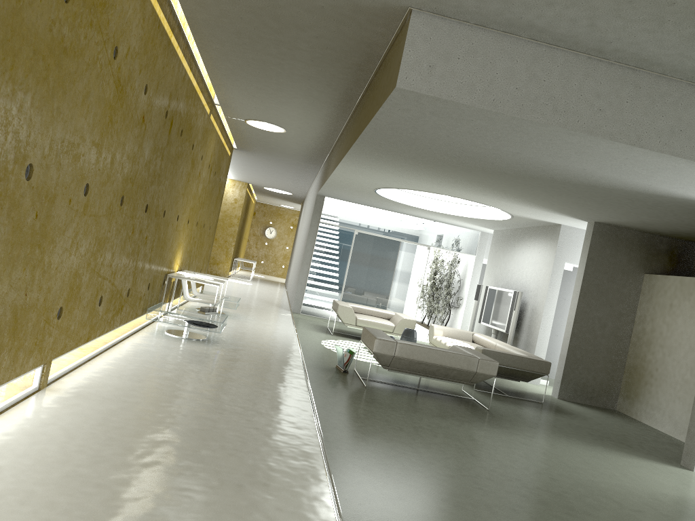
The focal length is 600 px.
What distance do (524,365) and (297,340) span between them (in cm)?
334

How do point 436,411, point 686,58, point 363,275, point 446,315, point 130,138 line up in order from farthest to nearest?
1. point 446,315
2. point 363,275
3. point 436,411
4. point 130,138
5. point 686,58

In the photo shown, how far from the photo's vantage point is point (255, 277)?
80.8 ft

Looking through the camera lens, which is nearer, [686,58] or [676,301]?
[686,58]

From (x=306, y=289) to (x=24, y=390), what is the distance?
9.58 m

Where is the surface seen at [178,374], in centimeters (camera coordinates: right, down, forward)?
(-155, 105, 553)

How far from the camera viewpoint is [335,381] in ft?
22.1

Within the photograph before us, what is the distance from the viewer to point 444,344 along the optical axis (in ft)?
32.0

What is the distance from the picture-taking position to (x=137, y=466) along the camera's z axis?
328 centimetres

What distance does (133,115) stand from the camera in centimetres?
507

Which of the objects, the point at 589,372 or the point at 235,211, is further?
the point at 235,211

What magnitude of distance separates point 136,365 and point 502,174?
4.43m

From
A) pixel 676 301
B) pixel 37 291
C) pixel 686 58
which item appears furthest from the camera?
pixel 676 301

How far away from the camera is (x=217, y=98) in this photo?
886 centimetres

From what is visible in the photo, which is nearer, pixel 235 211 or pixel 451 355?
pixel 451 355

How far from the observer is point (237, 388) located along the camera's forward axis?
5.48 m

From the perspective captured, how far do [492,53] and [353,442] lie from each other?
10.3 feet

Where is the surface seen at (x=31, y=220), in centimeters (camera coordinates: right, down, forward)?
(-182, -23, 347)

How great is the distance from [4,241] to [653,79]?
4.72 metres

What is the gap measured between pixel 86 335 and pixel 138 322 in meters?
2.26

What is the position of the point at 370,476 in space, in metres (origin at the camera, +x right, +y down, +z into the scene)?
(0.15, 1.40, 3.91)

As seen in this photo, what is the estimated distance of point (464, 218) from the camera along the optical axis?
12181mm

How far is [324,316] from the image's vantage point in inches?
534
